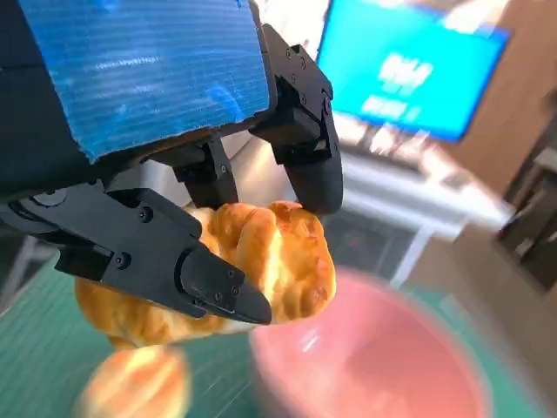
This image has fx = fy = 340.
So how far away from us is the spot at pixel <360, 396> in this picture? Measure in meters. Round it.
0.34

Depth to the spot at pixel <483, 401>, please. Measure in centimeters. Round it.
27

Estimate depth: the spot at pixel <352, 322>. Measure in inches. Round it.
14

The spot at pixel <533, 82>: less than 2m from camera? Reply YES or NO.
NO

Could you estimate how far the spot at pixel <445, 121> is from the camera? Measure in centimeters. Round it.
126

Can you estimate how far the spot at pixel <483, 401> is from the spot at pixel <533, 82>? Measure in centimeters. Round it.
389

